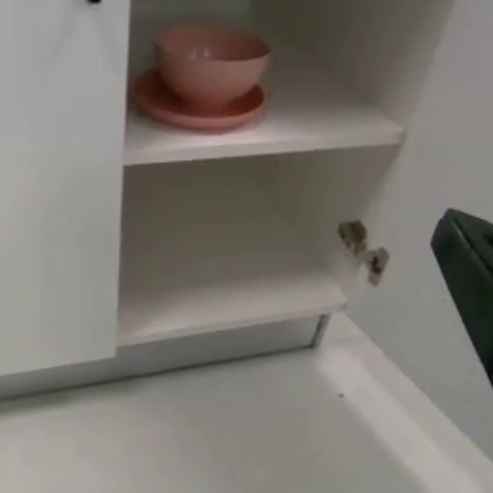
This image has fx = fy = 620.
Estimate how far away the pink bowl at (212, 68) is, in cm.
71.4
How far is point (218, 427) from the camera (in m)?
0.863
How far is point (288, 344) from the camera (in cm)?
97.9
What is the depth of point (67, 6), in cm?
52.5
